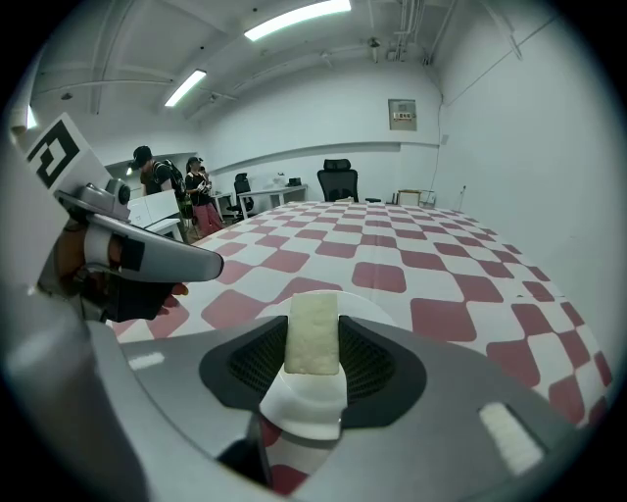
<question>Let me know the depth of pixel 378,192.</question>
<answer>approx. 2.49 m</answer>
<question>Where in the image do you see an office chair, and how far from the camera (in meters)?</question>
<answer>337,178, 1.73 m</answer>
